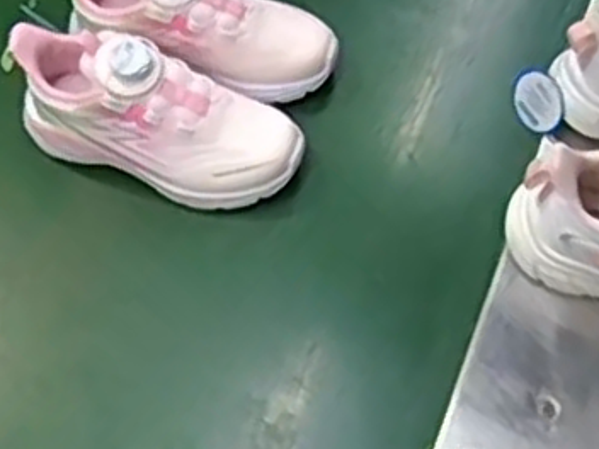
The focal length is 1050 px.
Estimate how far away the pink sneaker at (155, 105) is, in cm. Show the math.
Opposite edges: (7, 47), (303, 157)
Physical span across the line of sight ≈ 22.9 cm
Span in pixels = √((303 - 7)² + (157 - 47)²) = 316 px
Distance = focal length × physical span / span in pixels = 1050 × 22.9 / 316 = 76.1 cm
